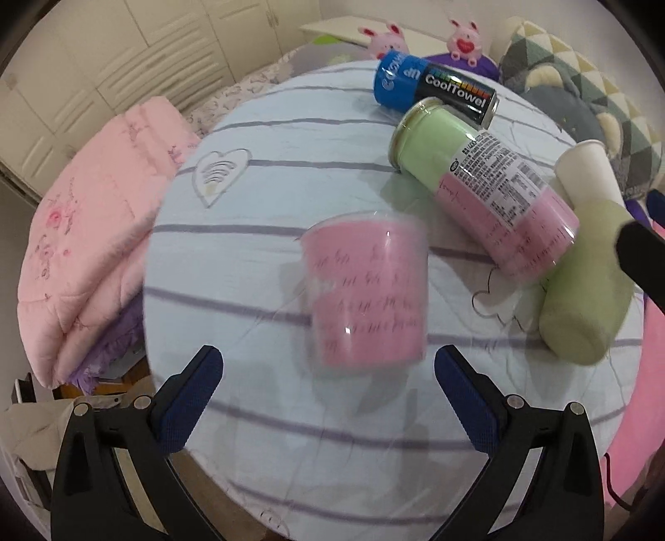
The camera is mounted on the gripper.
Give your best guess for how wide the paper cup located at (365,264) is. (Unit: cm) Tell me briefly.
Around 5.6 cm, I'd say.
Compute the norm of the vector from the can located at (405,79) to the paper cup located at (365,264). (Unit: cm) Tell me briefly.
18.4 cm
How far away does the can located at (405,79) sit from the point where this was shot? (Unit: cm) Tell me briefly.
Looks like 16.9 cm.
